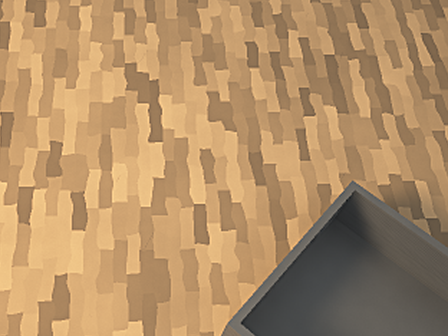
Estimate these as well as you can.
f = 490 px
How far is the surface at (x=171, y=273) away from the surface at (x=305, y=286), in m?
0.101
How far is the surface at (x=151, y=114) from me, looking through this camera, in m?
0.441
Estimate, in the real 3D scene, the distance from the surface at (x=285, y=43) to the surface at (x=151, y=114). Measure in m.
0.156
What is the true 3D distance from the surface at (x=52, y=114) to the surface at (x=417, y=25), in m?
0.374
The surface at (x=99, y=6) and the surface at (x=305, y=286): which is further from the camera?
surface at (x=99, y=6)
what is distance of the surface at (x=417, y=25) to the camera
Measure in m.
0.546
